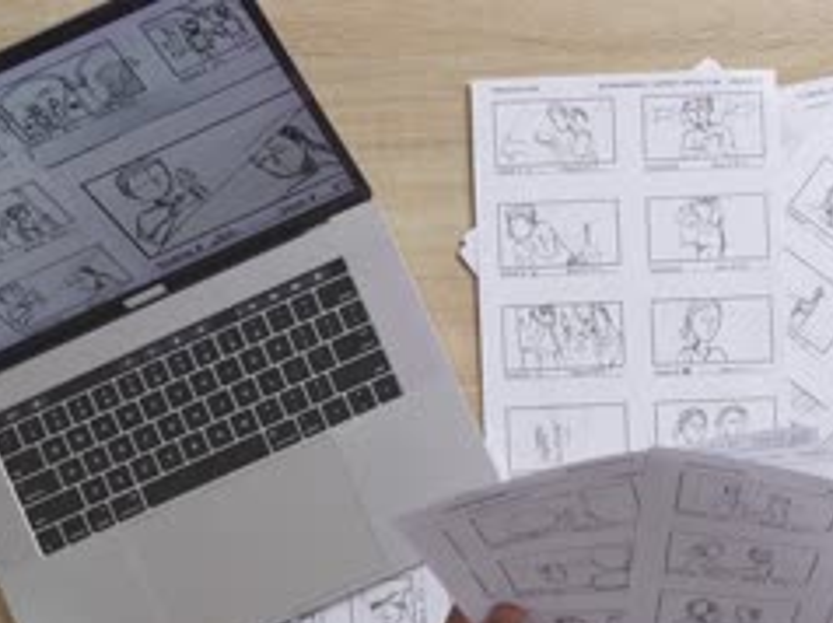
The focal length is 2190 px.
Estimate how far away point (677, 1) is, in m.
1.43
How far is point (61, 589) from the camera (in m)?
1.39
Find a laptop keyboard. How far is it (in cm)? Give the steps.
Position in the image: (194, 407)
Edges: (15, 488), (372, 327)
Size in pixels = √((372 − 15)² + (488 − 327)²) = 392 px
Real size ≈ 24.9 cm
Distance = focal length × real size / size in pixels = 2190 × 24.9 / 392 = 139.1 cm
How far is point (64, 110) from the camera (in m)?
1.20
